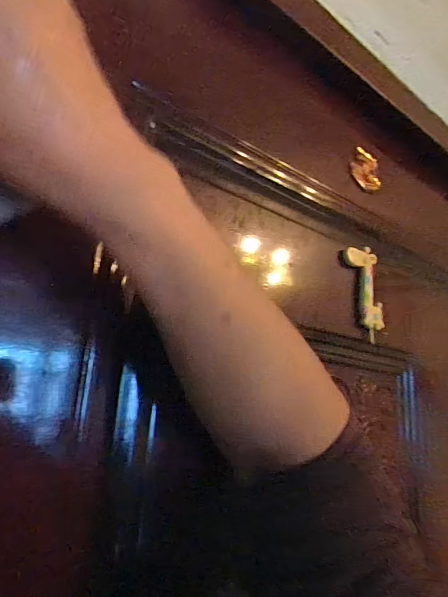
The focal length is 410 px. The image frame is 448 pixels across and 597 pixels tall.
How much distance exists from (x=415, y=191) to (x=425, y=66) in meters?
0.14

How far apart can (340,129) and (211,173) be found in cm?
15.9

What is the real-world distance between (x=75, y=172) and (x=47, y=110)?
0.03 meters

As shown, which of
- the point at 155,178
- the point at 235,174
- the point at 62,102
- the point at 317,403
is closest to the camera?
the point at 62,102

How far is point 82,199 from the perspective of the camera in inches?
6.80

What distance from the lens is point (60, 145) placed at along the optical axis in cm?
16.4

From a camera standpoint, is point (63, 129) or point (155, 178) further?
point (155, 178)

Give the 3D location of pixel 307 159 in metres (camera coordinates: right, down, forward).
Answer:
(0.098, -0.163, 0.476)

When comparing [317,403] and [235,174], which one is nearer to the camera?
[317,403]

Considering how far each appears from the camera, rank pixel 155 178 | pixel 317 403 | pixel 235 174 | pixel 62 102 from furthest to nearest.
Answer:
1. pixel 235 174
2. pixel 317 403
3. pixel 155 178
4. pixel 62 102

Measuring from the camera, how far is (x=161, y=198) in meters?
0.18

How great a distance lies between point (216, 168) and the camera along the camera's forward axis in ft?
1.66

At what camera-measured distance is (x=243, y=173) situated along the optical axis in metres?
0.48

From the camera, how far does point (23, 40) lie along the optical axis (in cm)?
15.0

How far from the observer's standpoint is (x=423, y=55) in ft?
1.60

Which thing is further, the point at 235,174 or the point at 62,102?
the point at 235,174

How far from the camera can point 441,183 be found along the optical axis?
0.50 metres

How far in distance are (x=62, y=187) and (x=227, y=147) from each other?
0.35 metres

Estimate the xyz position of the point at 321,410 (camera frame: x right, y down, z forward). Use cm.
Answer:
(5.4, 6.2, 22.5)

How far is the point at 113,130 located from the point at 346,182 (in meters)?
0.32

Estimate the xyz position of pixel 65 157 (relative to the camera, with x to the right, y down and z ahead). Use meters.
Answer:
(-0.065, -0.057, 0.165)

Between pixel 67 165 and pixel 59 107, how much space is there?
0.02m

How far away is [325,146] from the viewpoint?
0.46 m
